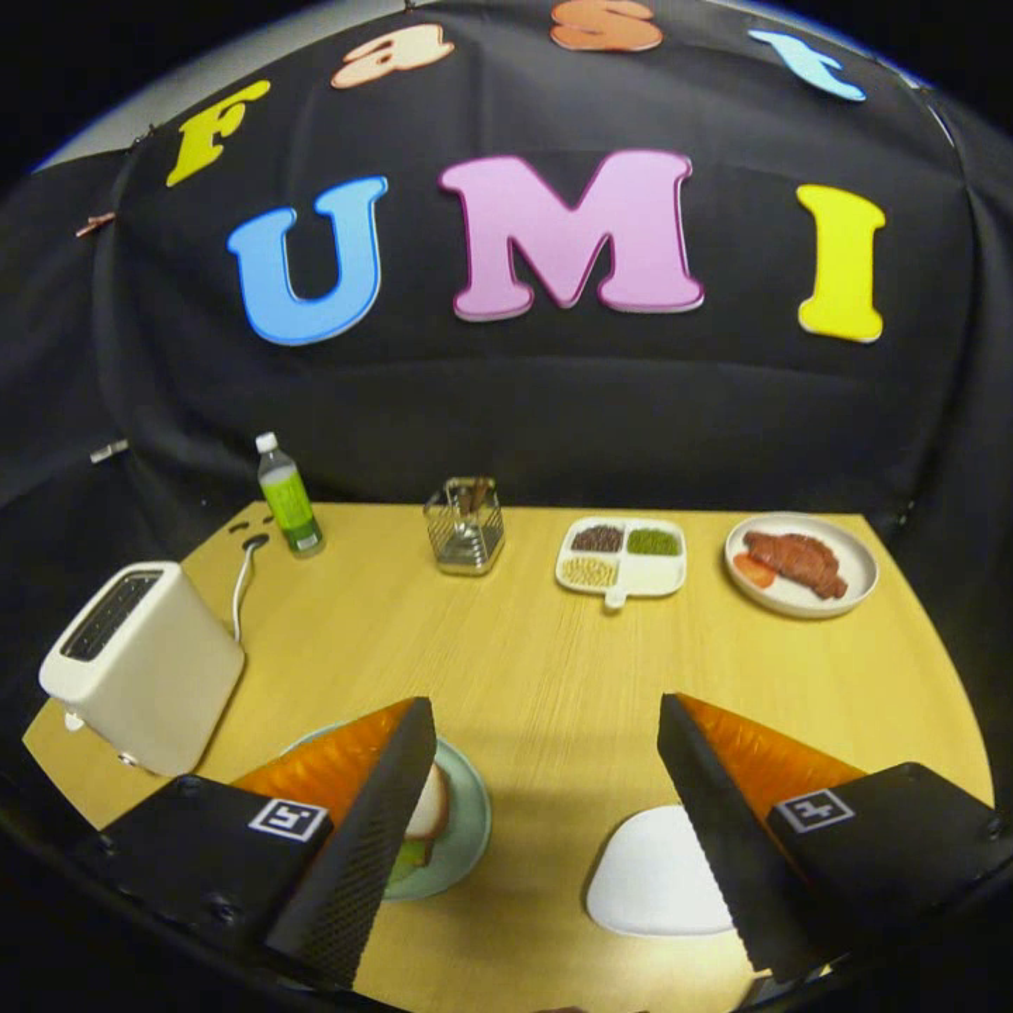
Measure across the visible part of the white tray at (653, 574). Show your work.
True span ≈ 16.0 cm
Edges: (556, 561), (686, 565)
Span in the image = √((686 - 556)² + (565 - 561)²) = 130 px
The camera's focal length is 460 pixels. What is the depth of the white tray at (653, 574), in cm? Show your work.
Distance from the camera = focal length · true span / span in the image = 460 · 16.0 / 130 = 56.6 cm
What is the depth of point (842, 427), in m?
0.63
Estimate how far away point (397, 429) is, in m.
0.73
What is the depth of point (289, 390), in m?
0.71
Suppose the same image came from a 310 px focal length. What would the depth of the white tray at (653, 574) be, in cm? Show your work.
Distance from the camera = focal length · true span / span in the image = 310 · 16.0 / 130 = 38.2 cm
